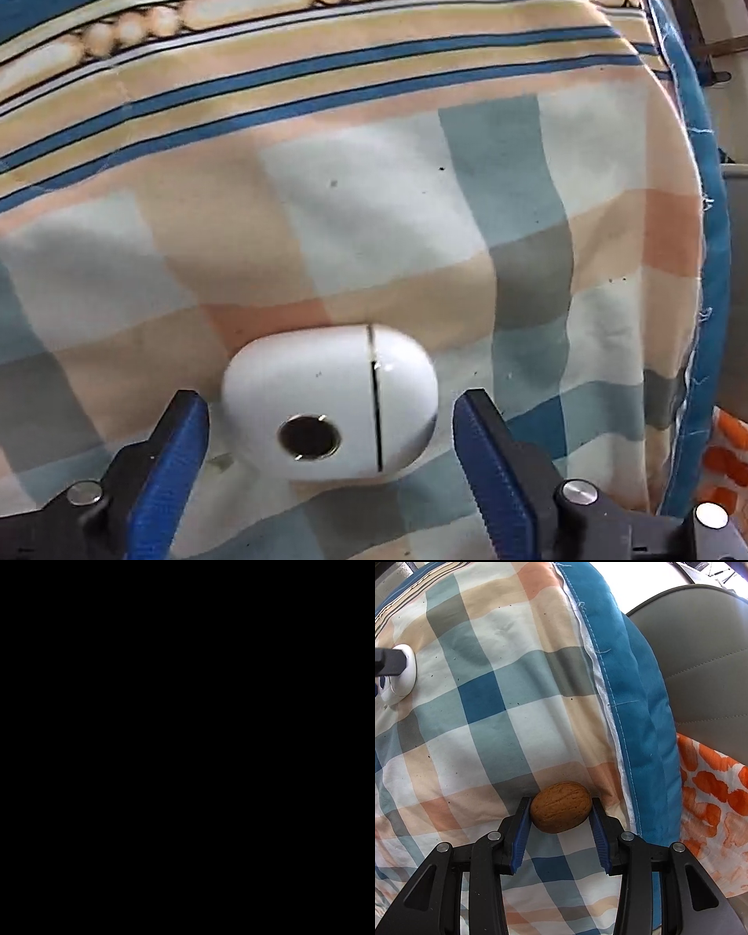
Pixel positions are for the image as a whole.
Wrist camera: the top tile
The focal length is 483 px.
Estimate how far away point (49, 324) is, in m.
0.099
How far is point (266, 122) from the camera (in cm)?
10.0
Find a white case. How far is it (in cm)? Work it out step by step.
Location: (329, 414)
Edges: (224, 416), (439, 398)
Size in the image = √((439 − 224)² + (416 − 398)²) = 216 px
Physical size ≈ 4.9 cm
Depth = focal length × physical size / size in the image = 483 × 4.9 / 216 = 11.0 cm
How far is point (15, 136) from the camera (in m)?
0.086
